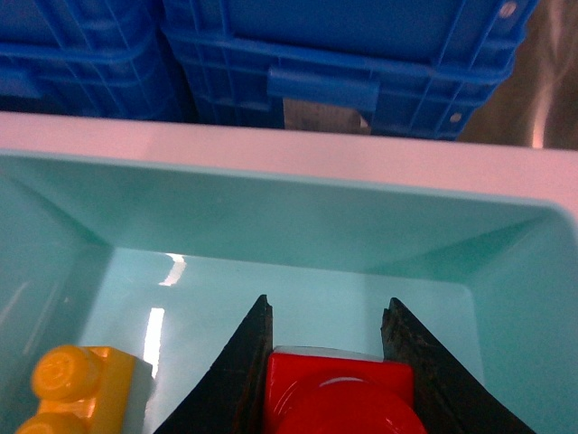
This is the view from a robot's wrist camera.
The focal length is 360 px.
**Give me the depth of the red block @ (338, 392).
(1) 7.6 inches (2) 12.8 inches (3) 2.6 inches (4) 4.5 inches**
(3)

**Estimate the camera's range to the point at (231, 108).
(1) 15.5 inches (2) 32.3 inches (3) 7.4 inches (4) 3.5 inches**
(1)

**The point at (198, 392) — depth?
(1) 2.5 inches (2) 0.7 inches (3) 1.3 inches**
(1)

